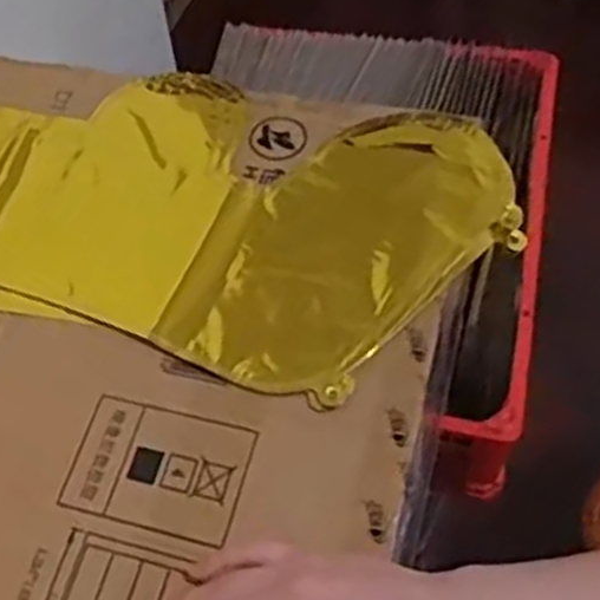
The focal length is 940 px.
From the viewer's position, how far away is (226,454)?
1.620 ft

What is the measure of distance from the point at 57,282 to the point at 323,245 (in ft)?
0.529

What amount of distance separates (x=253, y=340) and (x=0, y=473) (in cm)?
15.4

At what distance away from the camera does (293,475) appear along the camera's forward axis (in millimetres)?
488

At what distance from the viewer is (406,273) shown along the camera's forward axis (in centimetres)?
54.4

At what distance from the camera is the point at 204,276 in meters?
0.552

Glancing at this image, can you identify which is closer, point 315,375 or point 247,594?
point 247,594

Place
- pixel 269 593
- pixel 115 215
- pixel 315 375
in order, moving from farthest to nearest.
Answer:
pixel 115 215
pixel 315 375
pixel 269 593

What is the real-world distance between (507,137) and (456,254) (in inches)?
18.65

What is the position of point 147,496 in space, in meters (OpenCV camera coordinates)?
(-0.079, 0.101, 0.482)

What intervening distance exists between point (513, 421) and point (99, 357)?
0.406m

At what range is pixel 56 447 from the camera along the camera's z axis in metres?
0.500

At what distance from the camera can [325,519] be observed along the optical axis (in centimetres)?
47.4

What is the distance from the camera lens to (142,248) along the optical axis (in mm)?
568

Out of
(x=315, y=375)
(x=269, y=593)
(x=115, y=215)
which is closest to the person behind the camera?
(x=269, y=593)

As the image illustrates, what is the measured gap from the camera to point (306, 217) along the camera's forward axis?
0.566m

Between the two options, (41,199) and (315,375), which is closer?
(315,375)

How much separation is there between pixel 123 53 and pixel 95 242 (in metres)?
1.011

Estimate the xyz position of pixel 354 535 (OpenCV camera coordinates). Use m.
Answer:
(0.027, 0.116, 0.470)

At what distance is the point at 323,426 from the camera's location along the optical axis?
50.1cm

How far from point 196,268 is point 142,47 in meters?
1.041

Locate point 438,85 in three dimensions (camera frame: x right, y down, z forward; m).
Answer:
(0.147, -0.228, 0.998)

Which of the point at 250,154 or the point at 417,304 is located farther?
the point at 250,154
